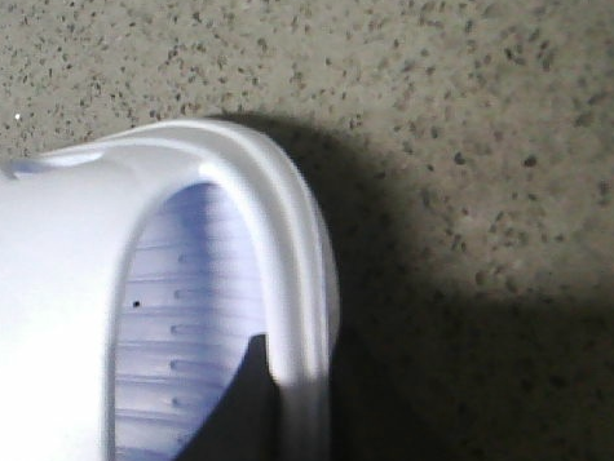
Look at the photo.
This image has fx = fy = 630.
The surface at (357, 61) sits 5.7 inches from the camera.
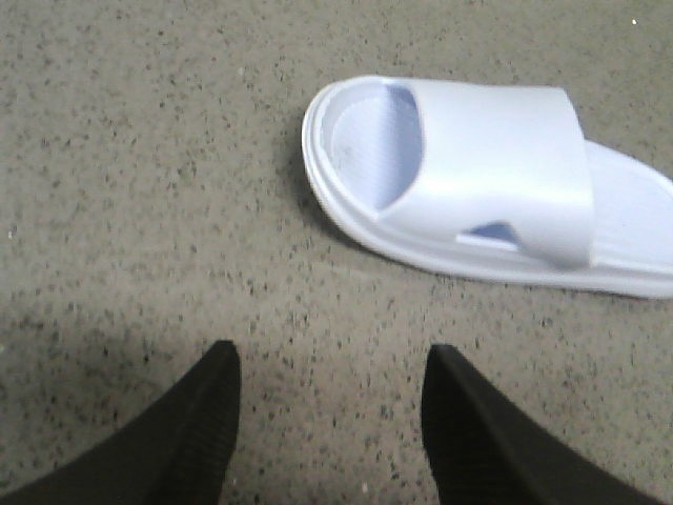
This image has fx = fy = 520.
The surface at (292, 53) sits 11.0 inches from the camera.
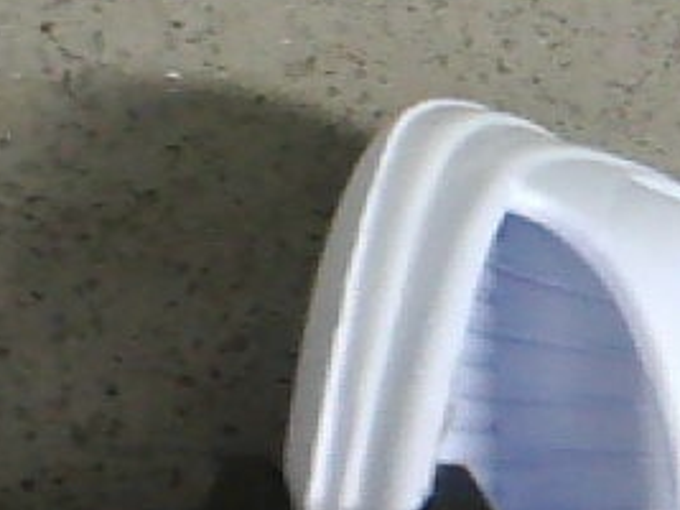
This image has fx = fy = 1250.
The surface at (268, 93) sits 8.9 inches from the camera.
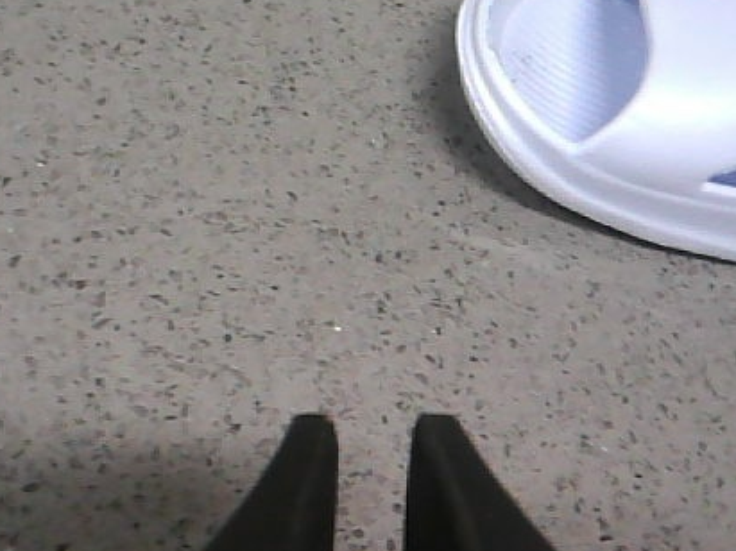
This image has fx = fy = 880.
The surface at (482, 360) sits 9.0 inches from the camera.
